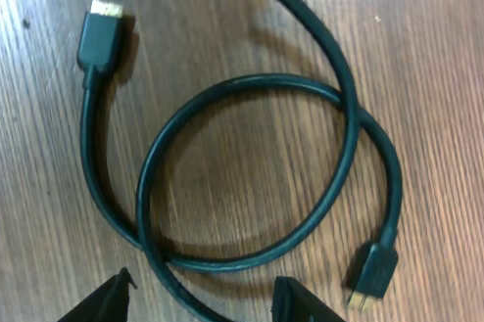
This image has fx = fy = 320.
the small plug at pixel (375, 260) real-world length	3 cm
